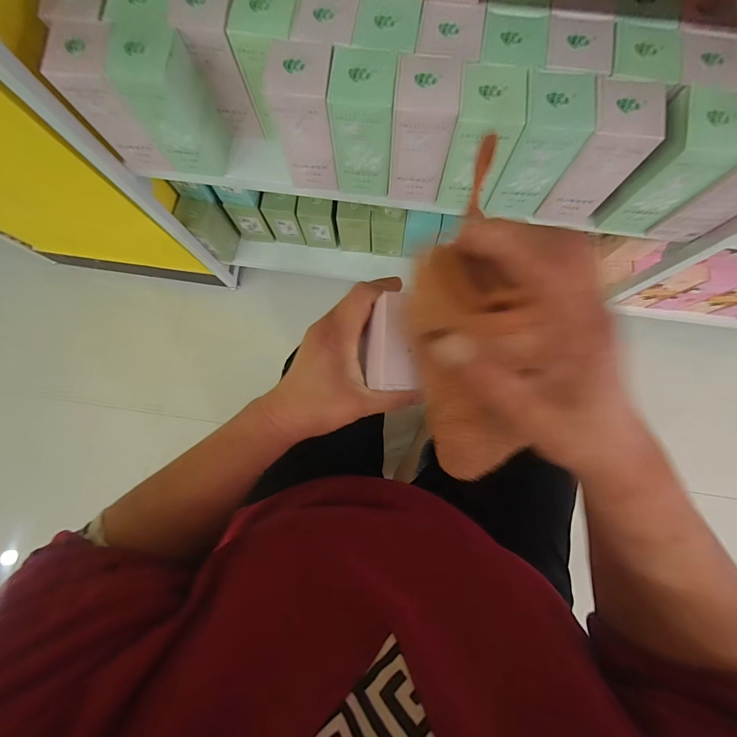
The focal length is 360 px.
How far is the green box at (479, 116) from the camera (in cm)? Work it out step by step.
Edge pixels: (492, 64), (461, 211)
Real size ~ 16.8 cm
Size in the image = sqrt((492 - 461)**2 + (211 - 64)**2) = 150 px
Distance from the camera = focal length * real size / size in the image = 360 * 16.8 / 150 = 40.3 cm
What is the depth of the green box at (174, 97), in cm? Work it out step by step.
Edge pixels: (125, 20), (204, 175)
Real size ~ 20.2 cm
Size in the image = sqrt((204 - 125)**2 + (175 - 20)**2) = 174 px
Distance from the camera = focal length * real size / size in the image = 360 * 20.2 / 174 = 41.8 cm
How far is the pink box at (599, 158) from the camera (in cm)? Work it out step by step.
Edge pixels: (643, 81), (576, 224)
Real size ~ 17.4 cm
Size in the image = sqrt((643 - 576)**2 + (224 - 81)**2) = 158 px
Distance from the camera = focal length * real size / size in the image = 360 * 17.4 / 158 = 39.6 cm
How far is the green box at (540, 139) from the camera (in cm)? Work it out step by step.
Edge pixels: (571, 72), (523, 218)
Real size ~ 17.2 cm
Size in the image = sqrt((571 - 523)**2 + (218 - 72)**2) = 154 px
Distance from the camera = focal length * real size / size in the image = 360 * 17.2 / 154 = 40.2 cm
